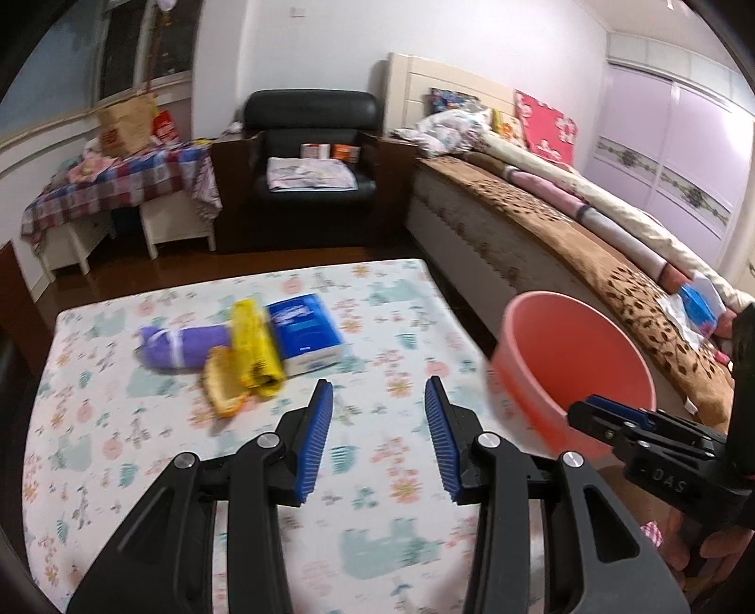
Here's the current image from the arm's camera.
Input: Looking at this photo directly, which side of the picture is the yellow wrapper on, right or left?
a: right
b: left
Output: b: left
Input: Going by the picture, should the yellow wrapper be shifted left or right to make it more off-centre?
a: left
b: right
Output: a: left
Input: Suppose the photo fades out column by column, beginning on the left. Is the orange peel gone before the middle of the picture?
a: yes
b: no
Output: a: yes
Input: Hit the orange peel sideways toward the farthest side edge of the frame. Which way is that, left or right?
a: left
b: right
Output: b: right
